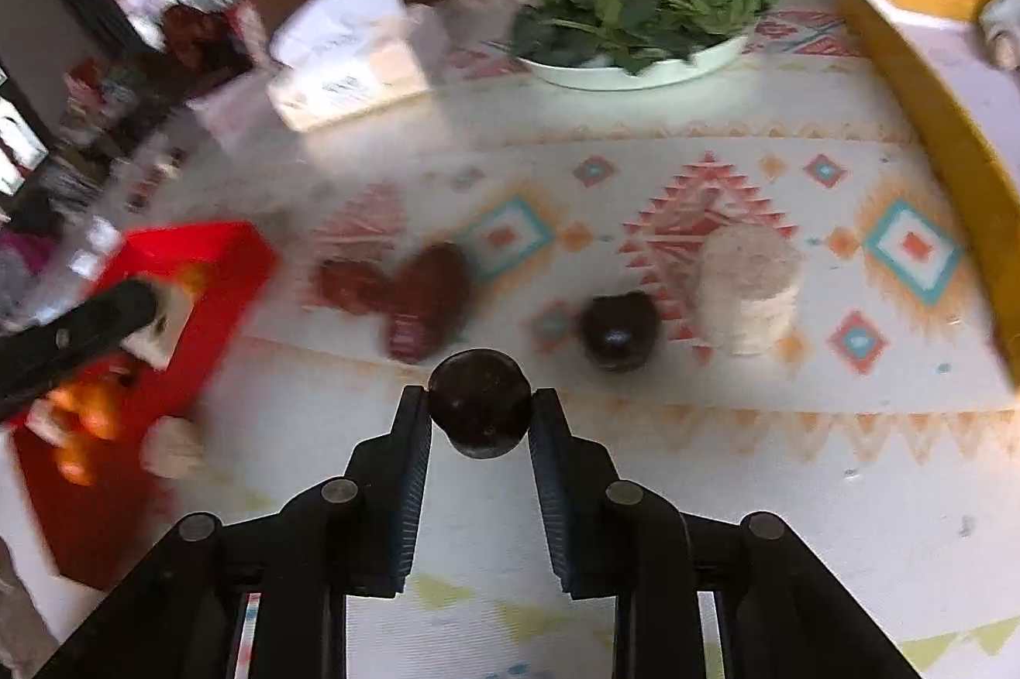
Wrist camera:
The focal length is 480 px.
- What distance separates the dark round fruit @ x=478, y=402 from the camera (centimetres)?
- 11.0 cm.
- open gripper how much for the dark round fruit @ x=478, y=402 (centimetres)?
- 2.4 cm.
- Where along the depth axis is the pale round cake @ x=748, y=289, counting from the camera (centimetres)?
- 11.7 cm.
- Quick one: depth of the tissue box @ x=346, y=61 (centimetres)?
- 33.4 cm.
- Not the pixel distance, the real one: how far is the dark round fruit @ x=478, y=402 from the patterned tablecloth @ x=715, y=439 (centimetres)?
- 7.4 cm.
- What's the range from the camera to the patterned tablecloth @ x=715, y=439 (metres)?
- 0.123 m.
